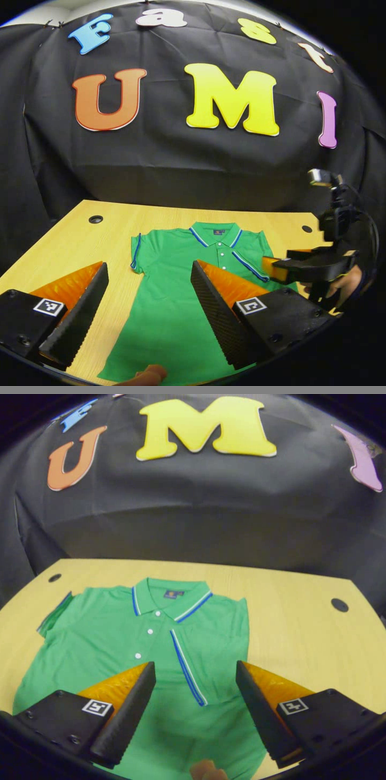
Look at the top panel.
What's the depth to the spot at pixel column 161, row 250? Depth: 16.9 inches.
Work out how far the green polo shirt at column 175, row 300 is from the camera's viewpoint. Approximately 11.0 inches.
Of the spot at pixel column 50, row 248 and the spot at pixel column 85, row 93, which is a longer way from the camera? I'd go with the spot at pixel column 85, row 93.
Is the spot at pixel column 130, row 137 in excess of 30 inches from the lens? Return a boolean. False
What is the distance between the camera and the spot at pixel column 113, row 219? Close to 21.0 inches.
Estimate how far from the lens the spot at pixel column 201, row 111 is. Around 20.7 inches.
Now find how far the spot at pixel column 85, row 93 is from the green polo shirt at column 175, row 300. I get 31.8 inches.
I need to know: is the spot at pixel column 16, row 153 over 9 inches from the camera? Return a boolean. True
